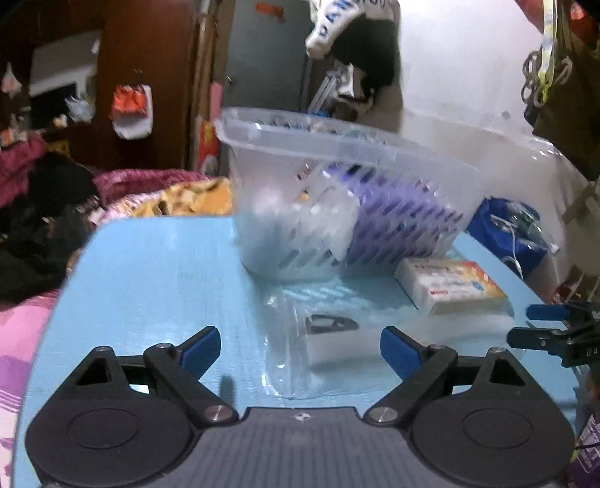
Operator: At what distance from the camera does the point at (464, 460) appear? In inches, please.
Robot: 1.6 in
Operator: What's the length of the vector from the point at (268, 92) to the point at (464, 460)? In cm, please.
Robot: 276.0 cm
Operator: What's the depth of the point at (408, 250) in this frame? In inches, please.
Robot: 10.9 in
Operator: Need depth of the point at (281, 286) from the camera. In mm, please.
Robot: 244 mm
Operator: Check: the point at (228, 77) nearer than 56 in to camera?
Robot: nope
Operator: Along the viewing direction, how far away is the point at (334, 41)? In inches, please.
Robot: 35.9 in
